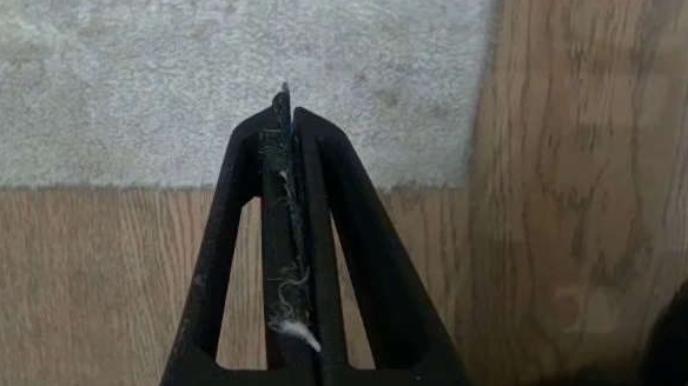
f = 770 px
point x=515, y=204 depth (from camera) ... 55 centimetres
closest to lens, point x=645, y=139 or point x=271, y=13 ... point x=271, y=13
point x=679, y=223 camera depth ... 57 centimetres
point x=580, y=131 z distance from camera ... 53 centimetres
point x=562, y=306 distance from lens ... 59 centimetres
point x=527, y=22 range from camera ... 49 centimetres
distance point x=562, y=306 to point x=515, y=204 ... 10 centimetres
